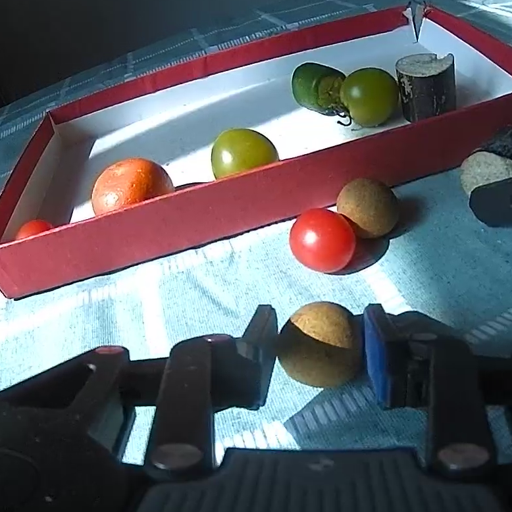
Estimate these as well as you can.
With a horizontal ruler's zero at the left edge of the photo, which has the larger reading, the green tomato near (241, 149) or the orange fruit near (128, 181)? Return JSON.
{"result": "the green tomato"}
If the arm is centered on the small red tomato near (321, 235) and needs to be centered on the orange fruit near (128, 181), does it move right or left in the camera view? Return JSON.
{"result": "left"}
To move the view from the small red tomato near (321, 235) over to the green tomato near (241, 149), should the frame pan right or left? Return JSON.
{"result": "left"}
